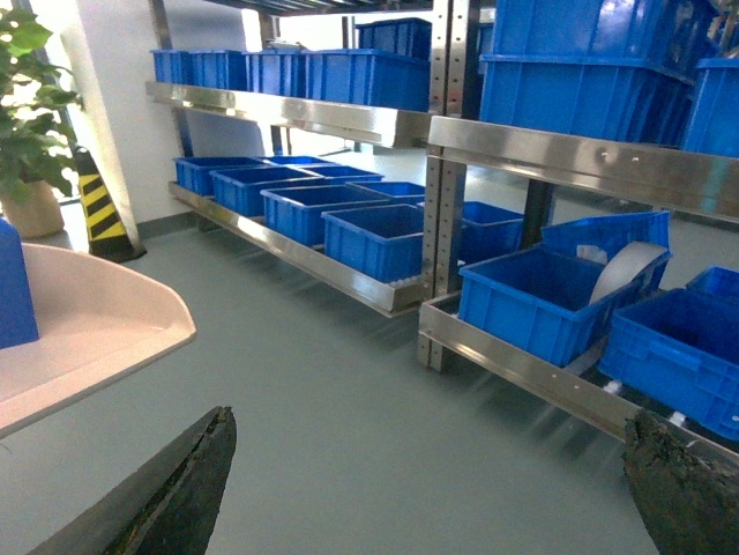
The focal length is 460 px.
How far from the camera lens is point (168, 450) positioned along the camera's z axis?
83 millimetres

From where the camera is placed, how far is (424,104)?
146.9cm

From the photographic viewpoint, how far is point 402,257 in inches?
63.97

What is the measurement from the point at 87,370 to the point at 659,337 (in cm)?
111.0

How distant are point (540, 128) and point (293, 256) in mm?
1270

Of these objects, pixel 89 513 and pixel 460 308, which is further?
pixel 460 308

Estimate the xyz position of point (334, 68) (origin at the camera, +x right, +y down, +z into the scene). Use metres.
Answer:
(-0.143, -0.696, 1.466)

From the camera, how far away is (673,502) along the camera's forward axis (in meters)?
0.081

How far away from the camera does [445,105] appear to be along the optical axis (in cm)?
127.1

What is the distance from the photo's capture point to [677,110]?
1103 millimetres

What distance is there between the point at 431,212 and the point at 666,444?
1.380m

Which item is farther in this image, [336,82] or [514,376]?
[336,82]

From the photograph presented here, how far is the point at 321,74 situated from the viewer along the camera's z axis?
4.978 feet

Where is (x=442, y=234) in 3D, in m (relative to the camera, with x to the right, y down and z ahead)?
(0.199, -0.164, 1.440)

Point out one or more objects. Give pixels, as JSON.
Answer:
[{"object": "yellow-and-black striped cone", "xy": [101, 208]}, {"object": "potted plant", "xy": [29, 126]}]

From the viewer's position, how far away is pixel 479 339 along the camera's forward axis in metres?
1.309

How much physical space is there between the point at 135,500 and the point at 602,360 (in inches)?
48.80
